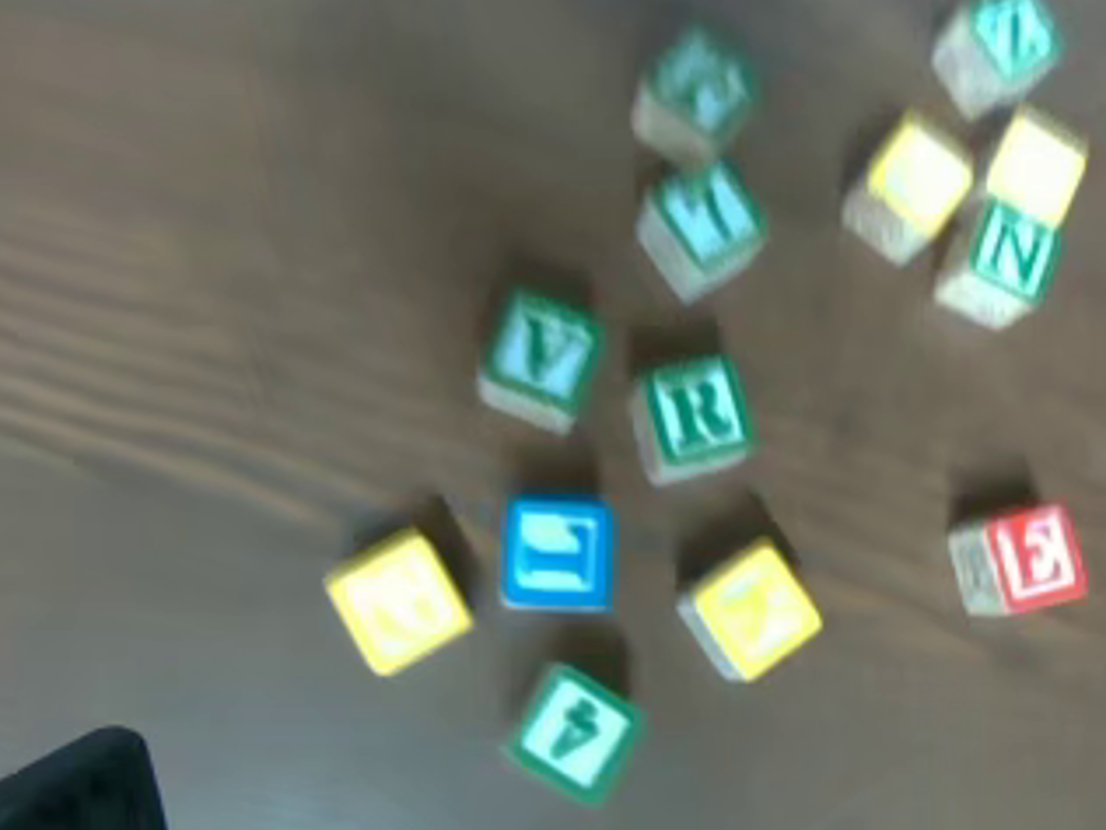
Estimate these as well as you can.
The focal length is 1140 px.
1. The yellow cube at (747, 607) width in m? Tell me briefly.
roughly 0.033 m
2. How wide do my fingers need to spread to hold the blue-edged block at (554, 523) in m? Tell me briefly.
Close to 0.031 m.
